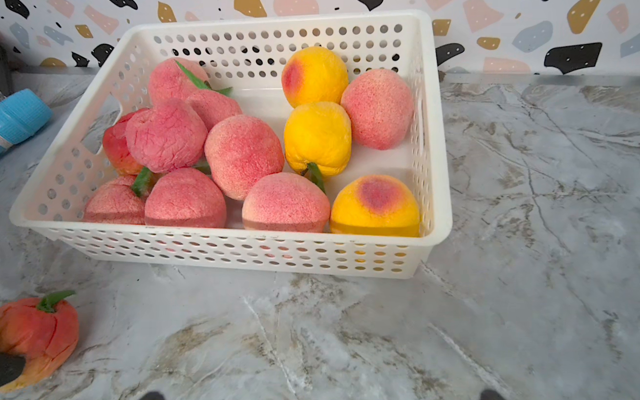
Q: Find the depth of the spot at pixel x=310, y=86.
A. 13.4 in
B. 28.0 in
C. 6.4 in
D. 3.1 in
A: A.
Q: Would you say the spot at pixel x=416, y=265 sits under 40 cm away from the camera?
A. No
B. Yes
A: B.
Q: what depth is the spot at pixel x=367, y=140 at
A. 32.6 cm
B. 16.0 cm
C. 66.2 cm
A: A.
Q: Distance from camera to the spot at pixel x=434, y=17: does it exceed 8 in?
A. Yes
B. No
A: A.
